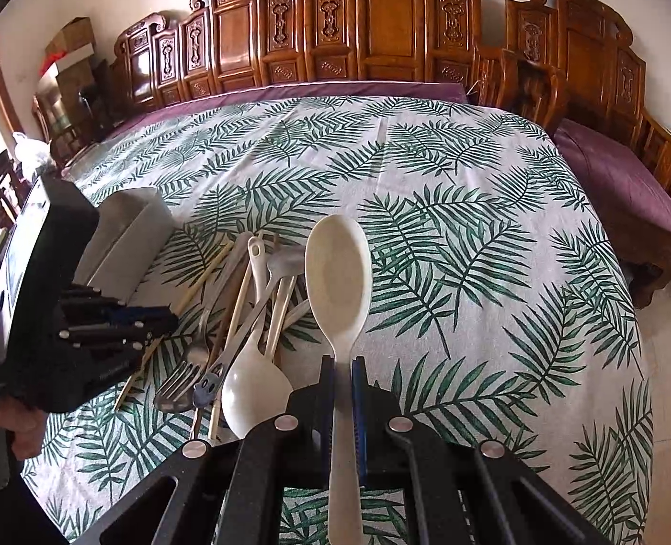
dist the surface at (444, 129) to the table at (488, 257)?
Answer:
Roughly 27.9 cm
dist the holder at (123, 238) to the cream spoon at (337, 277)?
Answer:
Roughly 23.1 cm
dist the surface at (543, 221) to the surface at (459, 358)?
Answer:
Roughly 20.4 cm
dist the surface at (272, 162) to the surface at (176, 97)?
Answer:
Roughly 142.5 cm
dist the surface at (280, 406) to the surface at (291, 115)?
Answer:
Roughly 50.1 cm
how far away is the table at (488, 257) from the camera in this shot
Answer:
Roughly 23.9 cm
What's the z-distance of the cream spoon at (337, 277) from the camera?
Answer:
Roughly 14.1 cm
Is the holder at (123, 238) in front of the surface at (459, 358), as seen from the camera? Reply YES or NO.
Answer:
NO
